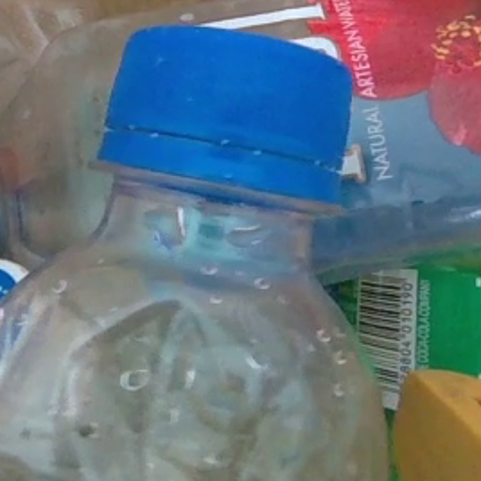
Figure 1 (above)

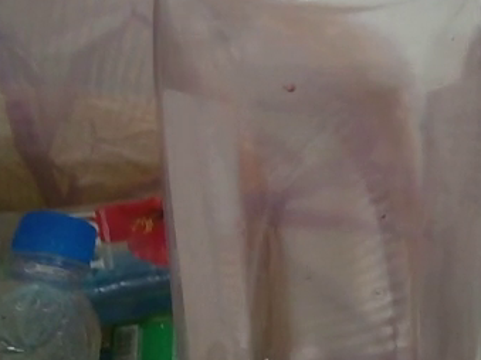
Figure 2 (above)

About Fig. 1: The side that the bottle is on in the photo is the left.
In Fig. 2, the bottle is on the right.
